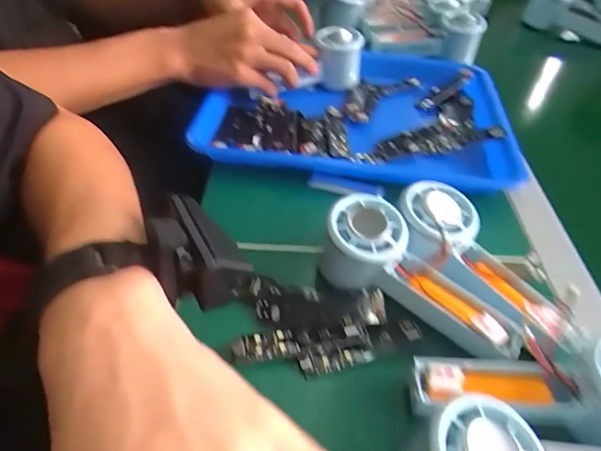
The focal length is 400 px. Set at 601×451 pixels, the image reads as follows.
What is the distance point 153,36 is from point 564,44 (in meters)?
0.765

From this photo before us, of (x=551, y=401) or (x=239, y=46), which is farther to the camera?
(x=239, y=46)

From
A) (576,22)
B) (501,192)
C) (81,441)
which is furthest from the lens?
(576,22)

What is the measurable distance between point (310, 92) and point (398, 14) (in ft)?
0.678

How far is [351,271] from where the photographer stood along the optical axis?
11.85 inches

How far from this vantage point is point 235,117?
458mm

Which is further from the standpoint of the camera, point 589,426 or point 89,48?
point 89,48

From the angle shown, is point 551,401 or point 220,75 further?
point 220,75

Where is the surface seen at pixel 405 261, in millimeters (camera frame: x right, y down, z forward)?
(77, 26, 295)

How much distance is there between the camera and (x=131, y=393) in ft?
0.486

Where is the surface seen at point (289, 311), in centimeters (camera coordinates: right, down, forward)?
(-0.8, 6.3, 29.7)

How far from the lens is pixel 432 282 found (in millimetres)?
286

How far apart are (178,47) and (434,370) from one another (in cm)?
38.4

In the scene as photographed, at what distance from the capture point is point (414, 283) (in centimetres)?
28.2

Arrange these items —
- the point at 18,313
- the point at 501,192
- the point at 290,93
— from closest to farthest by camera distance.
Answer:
the point at 18,313 → the point at 501,192 → the point at 290,93

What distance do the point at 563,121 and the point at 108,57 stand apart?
1110mm

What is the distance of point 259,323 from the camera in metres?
0.294

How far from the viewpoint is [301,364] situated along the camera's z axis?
0.272 m

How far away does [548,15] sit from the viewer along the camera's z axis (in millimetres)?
698

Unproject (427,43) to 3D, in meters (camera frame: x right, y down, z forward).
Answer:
(0.174, -0.249, 0.554)

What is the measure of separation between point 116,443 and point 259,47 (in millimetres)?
399

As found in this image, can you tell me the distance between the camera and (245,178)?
0.408 m

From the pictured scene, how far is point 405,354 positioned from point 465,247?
0.091 metres
